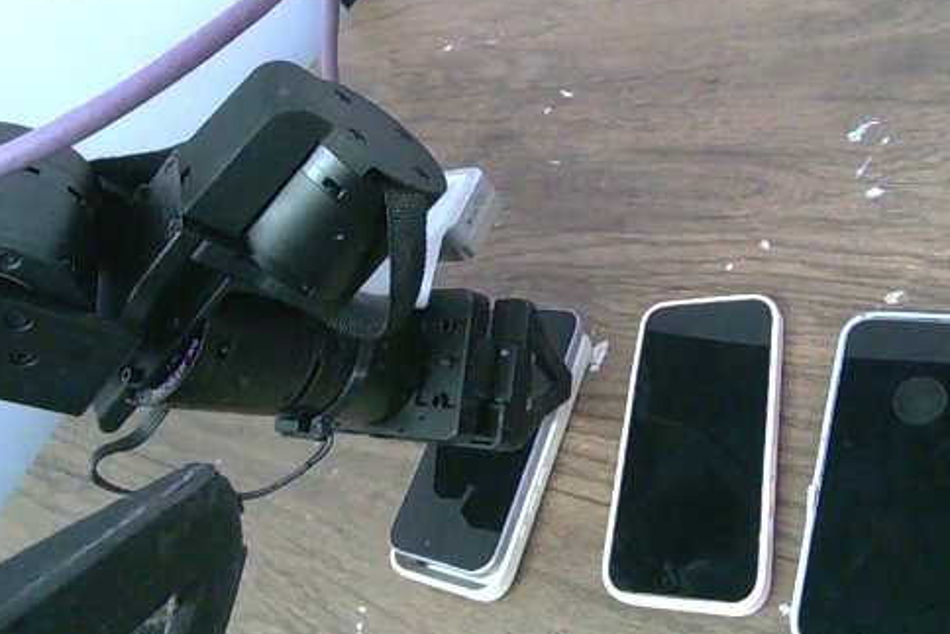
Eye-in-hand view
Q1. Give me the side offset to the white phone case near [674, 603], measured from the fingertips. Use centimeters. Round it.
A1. right 3

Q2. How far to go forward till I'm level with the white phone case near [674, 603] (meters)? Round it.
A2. 0.16

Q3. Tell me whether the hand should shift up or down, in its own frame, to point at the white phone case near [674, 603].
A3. down

